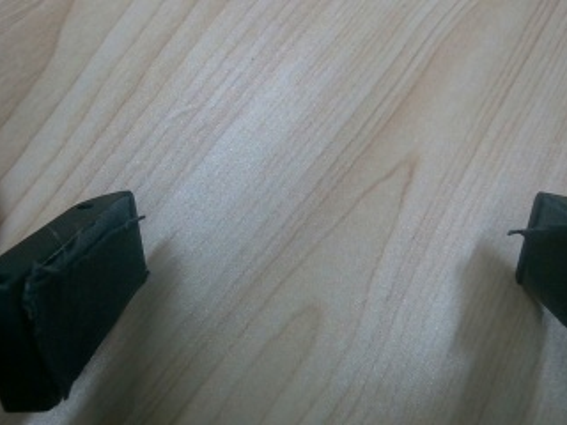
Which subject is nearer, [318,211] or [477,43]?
[318,211]

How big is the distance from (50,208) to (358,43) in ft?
0.341

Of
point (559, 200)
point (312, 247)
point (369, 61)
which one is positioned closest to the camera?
point (559, 200)

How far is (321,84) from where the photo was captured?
11.8 centimetres

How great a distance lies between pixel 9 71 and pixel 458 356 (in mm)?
153

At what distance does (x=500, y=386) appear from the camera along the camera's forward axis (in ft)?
0.275

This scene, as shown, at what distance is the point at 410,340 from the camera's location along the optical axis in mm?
88

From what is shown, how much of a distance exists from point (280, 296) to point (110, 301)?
37 mm

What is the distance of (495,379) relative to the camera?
84 mm

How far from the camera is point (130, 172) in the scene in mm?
107

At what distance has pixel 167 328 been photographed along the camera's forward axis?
9.1cm

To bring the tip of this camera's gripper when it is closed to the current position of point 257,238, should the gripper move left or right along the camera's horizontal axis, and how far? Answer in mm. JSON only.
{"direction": "left", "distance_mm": 22}

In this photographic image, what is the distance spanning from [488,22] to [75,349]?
5.90 inches

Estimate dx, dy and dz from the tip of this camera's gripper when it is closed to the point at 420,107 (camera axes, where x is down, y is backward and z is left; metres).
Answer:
(-0.038, -0.002, -0.026)

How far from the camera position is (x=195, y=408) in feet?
0.277

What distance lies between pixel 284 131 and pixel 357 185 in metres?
0.026

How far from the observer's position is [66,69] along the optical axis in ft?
0.403

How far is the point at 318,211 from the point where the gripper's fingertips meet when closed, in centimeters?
1.4

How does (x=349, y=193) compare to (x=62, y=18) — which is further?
(x=62, y=18)

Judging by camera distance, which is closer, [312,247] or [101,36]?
[312,247]

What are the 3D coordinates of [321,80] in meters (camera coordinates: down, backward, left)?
(-0.041, -0.118, -0.012)

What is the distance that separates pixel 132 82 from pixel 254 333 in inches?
3.35

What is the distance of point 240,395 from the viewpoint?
0.085m

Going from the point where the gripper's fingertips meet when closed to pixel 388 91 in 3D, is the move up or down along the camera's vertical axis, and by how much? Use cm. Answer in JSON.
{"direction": "up", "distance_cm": 4.4}

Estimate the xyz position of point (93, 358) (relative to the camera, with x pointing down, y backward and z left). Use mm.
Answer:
(34, -90, 44)

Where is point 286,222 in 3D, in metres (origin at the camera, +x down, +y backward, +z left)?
(0.003, -0.100, -0.001)

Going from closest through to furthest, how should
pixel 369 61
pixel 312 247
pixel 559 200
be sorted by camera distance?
pixel 559 200, pixel 312 247, pixel 369 61
